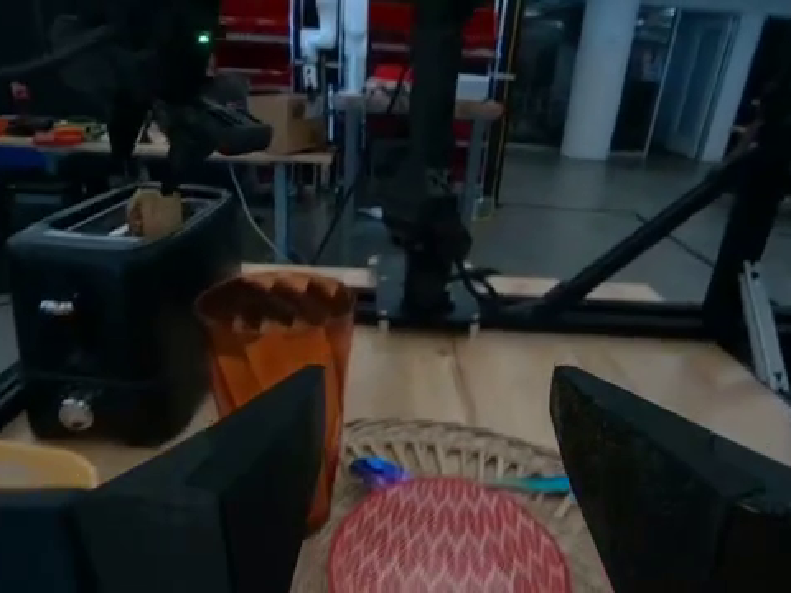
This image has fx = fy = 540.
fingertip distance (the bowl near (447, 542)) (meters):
0.203
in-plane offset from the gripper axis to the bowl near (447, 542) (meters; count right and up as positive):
[0.014, -0.160]
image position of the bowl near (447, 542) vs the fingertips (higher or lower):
lower
